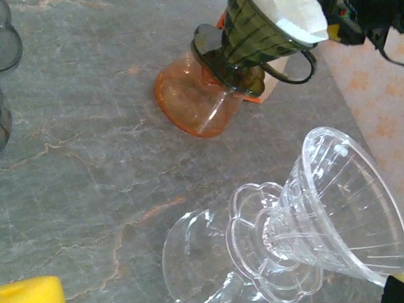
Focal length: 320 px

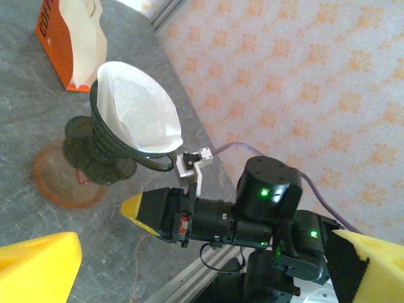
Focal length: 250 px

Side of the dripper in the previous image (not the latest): right.
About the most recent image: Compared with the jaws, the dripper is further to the left in the image.
